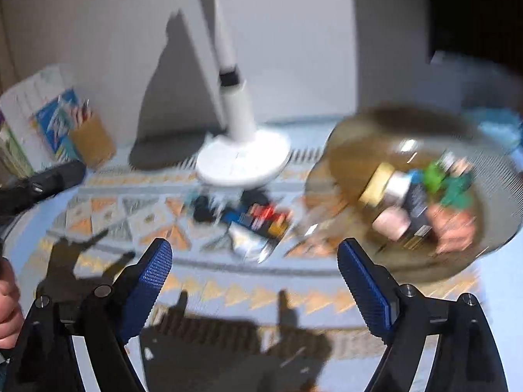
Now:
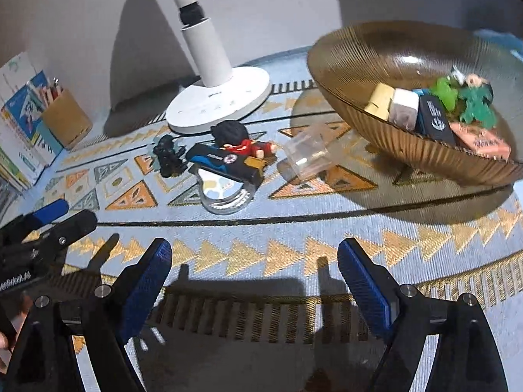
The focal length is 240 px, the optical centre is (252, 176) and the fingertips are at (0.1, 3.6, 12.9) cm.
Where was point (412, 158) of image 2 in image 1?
[391, 236]
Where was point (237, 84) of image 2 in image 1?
[261, 149]
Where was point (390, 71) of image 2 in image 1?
[391, 153]
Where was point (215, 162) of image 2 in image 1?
[243, 221]
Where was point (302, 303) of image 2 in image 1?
[306, 332]
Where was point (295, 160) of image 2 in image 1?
[307, 226]
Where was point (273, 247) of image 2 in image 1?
[285, 292]
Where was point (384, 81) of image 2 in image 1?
[385, 161]
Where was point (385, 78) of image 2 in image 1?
[387, 159]
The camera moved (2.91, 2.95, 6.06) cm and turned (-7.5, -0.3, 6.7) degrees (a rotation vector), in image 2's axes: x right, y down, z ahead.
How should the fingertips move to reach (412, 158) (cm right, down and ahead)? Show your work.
Same point in image 1: (391, 236)
Lens distortion: too large to triangulate
Depth ≈ 11.5 cm
Right of the camera ≈ 9.1 cm
Down from the camera ≈ -1.0 cm
Offset = (right, down, depth) - fingertips = (9.1, -1.0, 11.5) - (0.1, 3.6, 12.9) = (9.0, -4.6, -1.4) cm
If I closed now, would that point be between the fingertips? no
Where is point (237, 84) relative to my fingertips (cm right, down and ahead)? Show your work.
Same point in image 1: (261, 149)
Lens distortion: too large to triangulate
Depth ≈ 31.5 cm
Right of the camera ≈ -2.2 cm
Down from the camera ≈ -12.8 cm
Offset = (right, down, depth) - fingertips = (-2.2, -12.8, 31.5) - (0.1, 3.6, 12.9) = (-2.3, -16.4, 18.6) cm
If I closed now, would that point be between the fingertips? no
